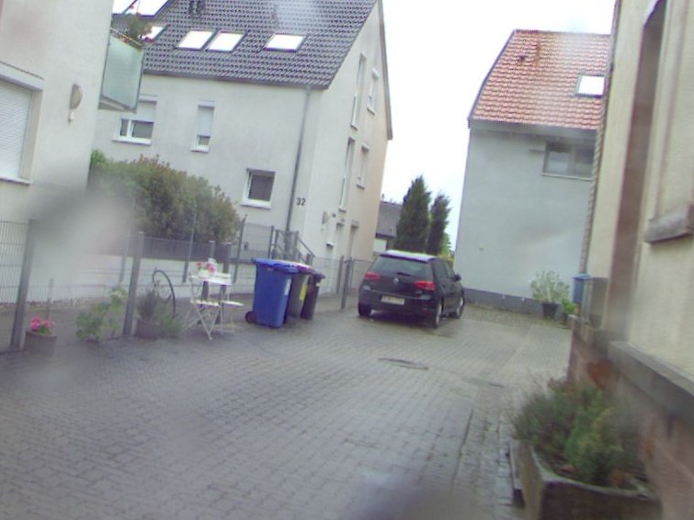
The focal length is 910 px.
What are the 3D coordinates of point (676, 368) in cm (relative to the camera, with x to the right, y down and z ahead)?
(169, 54, 510)

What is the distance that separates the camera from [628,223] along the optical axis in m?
8.21

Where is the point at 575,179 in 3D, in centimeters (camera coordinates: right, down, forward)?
(704, -248, 2972)

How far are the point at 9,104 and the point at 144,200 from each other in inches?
186

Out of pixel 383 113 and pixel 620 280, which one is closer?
pixel 620 280

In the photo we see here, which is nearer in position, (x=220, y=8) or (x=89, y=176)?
(x=89, y=176)

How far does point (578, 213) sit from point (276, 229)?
965 centimetres

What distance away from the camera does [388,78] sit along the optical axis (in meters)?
34.2

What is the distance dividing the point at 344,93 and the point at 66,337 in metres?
20.5

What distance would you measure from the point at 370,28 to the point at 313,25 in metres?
2.31

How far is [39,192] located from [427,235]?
26.4 m

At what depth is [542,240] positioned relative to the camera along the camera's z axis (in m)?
29.9

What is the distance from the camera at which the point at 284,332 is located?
1506 cm

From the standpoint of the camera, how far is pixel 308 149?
26832 millimetres

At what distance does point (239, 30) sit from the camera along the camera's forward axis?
29.8 m

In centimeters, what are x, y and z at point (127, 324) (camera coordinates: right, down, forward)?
(-271, 78, 1098)

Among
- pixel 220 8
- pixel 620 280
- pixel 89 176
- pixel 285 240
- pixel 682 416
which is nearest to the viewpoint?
pixel 682 416

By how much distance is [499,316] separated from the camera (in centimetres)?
2543

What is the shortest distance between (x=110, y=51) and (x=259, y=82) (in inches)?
491

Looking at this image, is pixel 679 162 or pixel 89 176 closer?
pixel 679 162

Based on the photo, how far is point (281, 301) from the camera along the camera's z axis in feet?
49.3

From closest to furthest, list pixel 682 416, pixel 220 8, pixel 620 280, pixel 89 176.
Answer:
1. pixel 682 416
2. pixel 620 280
3. pixel 89 176
4. pixel 220 8

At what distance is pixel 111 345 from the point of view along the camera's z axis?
9.89 m
